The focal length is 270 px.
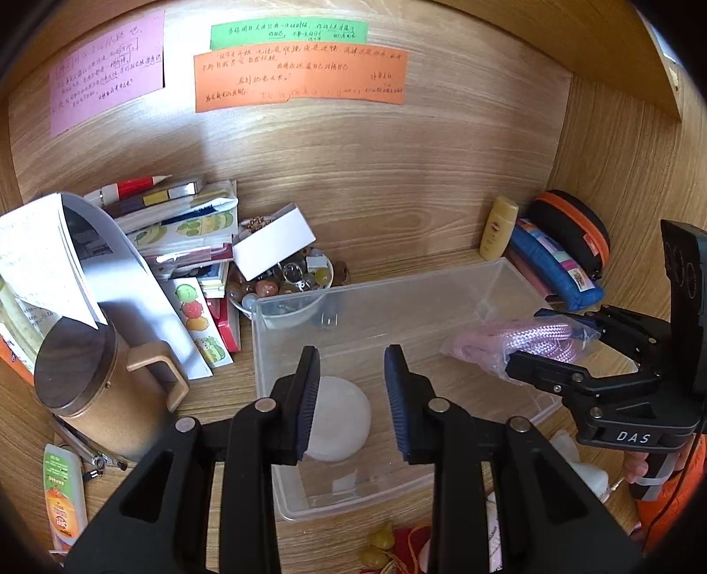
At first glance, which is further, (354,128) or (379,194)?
(379,194)

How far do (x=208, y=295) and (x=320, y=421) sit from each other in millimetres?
126

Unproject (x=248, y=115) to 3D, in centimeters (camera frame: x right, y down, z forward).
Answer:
(-9.8, -15.8, 20.2)

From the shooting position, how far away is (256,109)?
0.201 m

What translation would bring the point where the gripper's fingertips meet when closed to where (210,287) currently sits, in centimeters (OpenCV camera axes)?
(-10.8, -3.3, 5.5)

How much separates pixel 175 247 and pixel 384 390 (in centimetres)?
20.4

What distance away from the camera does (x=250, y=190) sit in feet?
0.829

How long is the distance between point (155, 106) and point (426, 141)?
11.53 inches

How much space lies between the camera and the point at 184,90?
160 millimetres

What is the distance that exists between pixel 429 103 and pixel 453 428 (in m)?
0.309

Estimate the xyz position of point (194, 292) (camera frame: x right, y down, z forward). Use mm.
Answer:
(-119, 5, 179)

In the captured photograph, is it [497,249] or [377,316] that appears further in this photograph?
[497,249]

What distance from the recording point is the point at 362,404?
187 millimetres

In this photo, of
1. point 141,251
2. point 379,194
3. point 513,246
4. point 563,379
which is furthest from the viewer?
point 513,246

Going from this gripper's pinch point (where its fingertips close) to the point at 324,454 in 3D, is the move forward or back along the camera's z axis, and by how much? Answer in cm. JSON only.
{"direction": "forward", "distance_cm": 3.3}

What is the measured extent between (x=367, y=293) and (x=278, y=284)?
7.9 cm

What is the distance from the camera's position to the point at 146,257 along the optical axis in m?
0.143

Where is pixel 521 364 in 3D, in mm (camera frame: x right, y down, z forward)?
(97, 45, 131)

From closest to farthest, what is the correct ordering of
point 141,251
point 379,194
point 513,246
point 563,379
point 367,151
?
point 563,379 → point 141,251 → point 367,151 → point 379,194 → point 513,246

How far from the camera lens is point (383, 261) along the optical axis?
0.370 m

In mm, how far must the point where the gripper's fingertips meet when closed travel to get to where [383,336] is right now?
149

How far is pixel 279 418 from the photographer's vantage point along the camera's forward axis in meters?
0.075

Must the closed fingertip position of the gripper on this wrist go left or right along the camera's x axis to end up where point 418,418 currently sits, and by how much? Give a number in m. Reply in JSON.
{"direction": "right", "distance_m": 0.020}

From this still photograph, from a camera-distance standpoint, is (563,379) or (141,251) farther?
(141,251)

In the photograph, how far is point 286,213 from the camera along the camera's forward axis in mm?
214

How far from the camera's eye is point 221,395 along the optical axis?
214mm

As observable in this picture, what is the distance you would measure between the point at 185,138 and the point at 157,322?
0.168m
